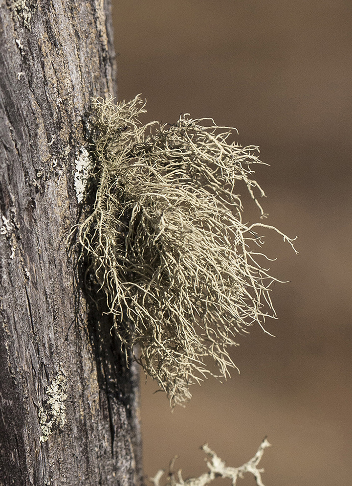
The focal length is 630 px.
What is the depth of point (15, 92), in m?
0.14
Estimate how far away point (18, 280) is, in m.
0.14
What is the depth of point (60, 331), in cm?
15.1
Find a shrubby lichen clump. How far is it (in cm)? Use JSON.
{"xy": [174, 241], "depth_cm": 14.9}
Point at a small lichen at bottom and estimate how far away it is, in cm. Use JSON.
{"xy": [53, 407], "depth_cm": 15.1}
